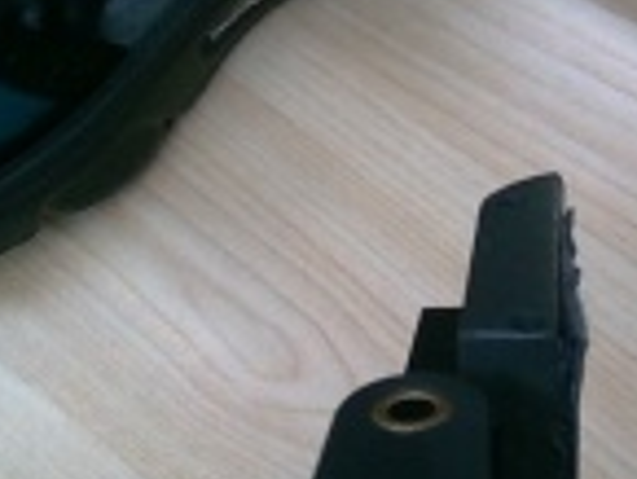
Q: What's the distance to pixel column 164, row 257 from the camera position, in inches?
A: Looks like 8.5 inches.
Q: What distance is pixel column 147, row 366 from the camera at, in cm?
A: Approximately 21.3 centimetres.
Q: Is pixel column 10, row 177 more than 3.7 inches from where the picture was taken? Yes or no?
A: Yes.
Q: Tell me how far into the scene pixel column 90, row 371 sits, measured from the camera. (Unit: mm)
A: It's 216 millimetres away.
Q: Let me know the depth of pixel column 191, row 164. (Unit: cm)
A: About 21.7 centimetres.
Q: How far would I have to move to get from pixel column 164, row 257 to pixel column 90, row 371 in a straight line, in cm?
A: Roughly 2.7 centimetres.
